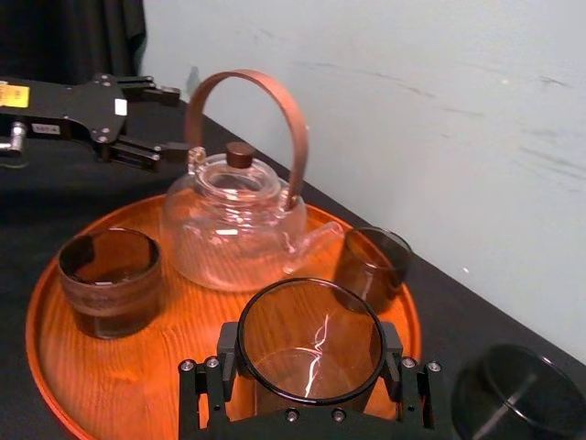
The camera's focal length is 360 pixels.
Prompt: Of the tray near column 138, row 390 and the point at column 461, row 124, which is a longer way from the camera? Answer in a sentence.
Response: Of the tray near column 138, row 390 and the point at column 461, row 124, the camera is farther from the point at column 461, row 124.

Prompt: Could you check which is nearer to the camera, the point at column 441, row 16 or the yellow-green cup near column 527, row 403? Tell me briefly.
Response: The camera can't see the yellow-green cup from here.

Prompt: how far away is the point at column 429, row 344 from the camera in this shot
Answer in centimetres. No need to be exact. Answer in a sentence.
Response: From the lens, the point at column 429, row 344 is about 33 cm away.

